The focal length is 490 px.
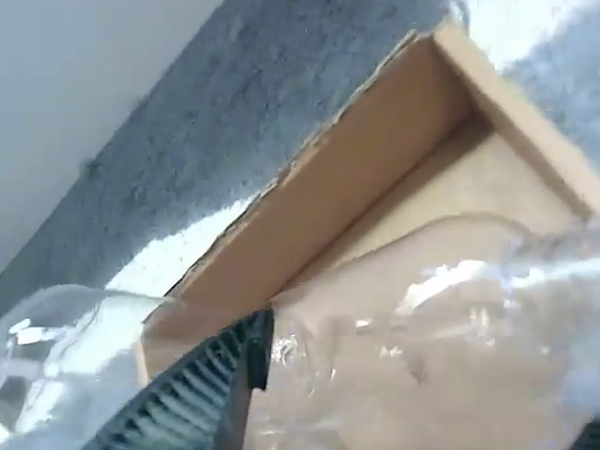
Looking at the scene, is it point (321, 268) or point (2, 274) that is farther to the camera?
point (2, 274)

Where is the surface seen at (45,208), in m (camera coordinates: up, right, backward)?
(0.012, -0.195, -0.384)

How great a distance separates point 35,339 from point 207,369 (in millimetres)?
50

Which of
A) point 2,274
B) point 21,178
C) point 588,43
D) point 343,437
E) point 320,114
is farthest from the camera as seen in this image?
point 2,274

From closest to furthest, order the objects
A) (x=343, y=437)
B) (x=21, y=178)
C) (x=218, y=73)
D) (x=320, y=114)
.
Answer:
(x=343, y=437)
(x=320, y=114)
(x=218, y=73)
(x=21, y=178)

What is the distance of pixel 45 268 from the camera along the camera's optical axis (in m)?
0.371

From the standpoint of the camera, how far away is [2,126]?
1.033 feet

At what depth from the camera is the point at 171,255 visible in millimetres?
262

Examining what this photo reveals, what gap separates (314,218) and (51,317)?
84 millimetres

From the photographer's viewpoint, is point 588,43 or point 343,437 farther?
point 343,437

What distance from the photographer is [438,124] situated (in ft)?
0.501

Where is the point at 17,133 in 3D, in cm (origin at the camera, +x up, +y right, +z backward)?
(5.8, -18.1, -32.3)

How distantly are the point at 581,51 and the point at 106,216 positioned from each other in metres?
0.280

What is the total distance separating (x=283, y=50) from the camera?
0.235 metres

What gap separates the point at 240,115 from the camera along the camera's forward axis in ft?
0.813

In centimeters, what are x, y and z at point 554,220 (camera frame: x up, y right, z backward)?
(0.1, 7.0, -13.2)

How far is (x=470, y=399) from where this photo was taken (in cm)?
13.4

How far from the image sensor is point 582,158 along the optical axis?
9.4cm

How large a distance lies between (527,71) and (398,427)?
11.6 centimetres

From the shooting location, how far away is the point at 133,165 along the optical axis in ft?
1.027

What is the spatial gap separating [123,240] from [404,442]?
0.709ft

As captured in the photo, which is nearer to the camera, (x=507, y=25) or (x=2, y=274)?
(x=507, y=25)

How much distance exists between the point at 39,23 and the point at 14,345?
214mm
